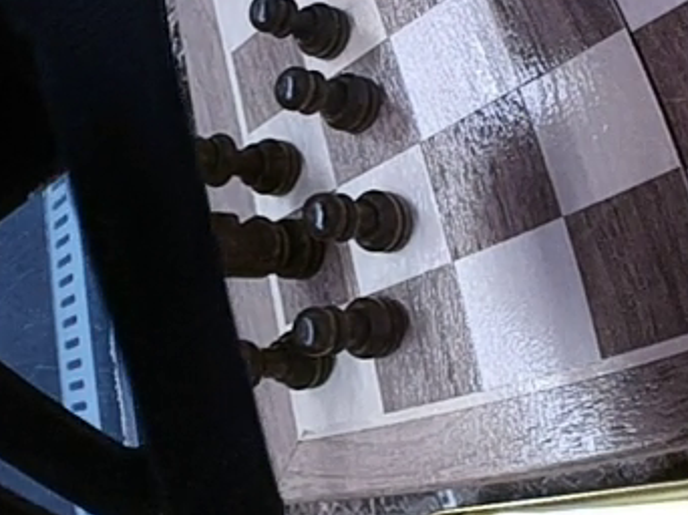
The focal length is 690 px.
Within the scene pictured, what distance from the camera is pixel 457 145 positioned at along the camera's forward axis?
0.161 m

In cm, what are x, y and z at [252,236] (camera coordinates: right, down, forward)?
(-2.3, -0.5, 17.4)

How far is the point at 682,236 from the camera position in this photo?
125mm

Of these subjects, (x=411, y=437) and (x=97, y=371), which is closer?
(x=411, y=437)

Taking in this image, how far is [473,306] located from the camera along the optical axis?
15.7 centimetres

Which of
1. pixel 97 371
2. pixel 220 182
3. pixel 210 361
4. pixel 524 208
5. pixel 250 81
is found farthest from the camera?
pixel 97 371

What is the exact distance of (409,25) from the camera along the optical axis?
0.558ft

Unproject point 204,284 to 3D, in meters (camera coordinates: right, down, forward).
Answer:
(-0.011, 0.002, 0.053)

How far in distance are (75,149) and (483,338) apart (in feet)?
0.407

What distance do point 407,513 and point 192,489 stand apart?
0.156 metres

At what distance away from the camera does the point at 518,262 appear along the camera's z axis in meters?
0.150

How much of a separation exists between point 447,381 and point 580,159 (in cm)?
5.9

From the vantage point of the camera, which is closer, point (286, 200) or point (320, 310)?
point (320, 310)

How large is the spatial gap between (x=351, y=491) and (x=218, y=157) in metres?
0.096

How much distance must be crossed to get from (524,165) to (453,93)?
2.6 cm

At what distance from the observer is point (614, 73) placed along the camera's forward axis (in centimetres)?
13.4

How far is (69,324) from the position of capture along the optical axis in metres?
0.330

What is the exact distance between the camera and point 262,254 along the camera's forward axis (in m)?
0.175

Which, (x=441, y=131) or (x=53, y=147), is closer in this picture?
(x=53, y=147)

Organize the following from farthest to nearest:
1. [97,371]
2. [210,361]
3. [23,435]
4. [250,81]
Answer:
[97,371] → [250,81] → [23,435] → [210,361]

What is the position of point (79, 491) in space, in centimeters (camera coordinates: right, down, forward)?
(-3.8, 3.6, 9.4)

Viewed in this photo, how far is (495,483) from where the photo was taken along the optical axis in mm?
166

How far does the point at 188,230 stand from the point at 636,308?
10.8 cm
